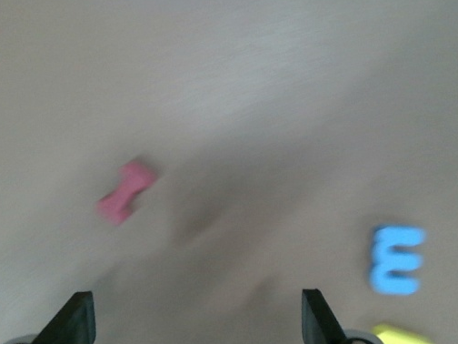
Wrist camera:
| end effector tip to the yellow letter at (403,341) distance | 126 mm |
| jaw alignment to the red letter at (125,191) | left 42 mm, up 42 mm |
| camera range to the red letter at (125,191) | 195 mm |
